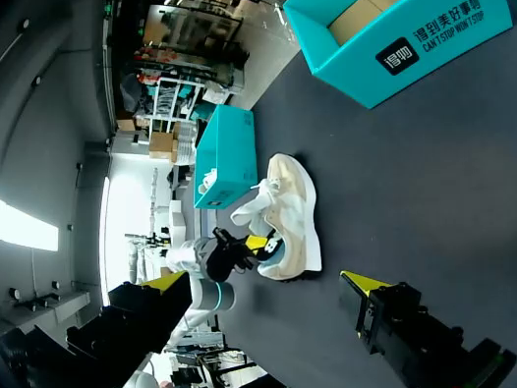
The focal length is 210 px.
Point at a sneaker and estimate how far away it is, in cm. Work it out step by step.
Position in the image: (283, 205)
Endpoints: (232, 220), (312, 214)
Span in pixels = sqrt((312 - 232)**2 + (220 - 214)**2) = 80 px
Physical span ~ 16.2 cm
Distance from the camera = focal length * physical span / span in pixels = 210 * 16.2 / 80 = 42.5 cm
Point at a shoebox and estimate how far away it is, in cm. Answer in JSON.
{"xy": [226, 148], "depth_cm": 63.5}
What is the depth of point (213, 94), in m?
3.292
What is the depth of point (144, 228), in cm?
422.2
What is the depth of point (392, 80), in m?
0.230
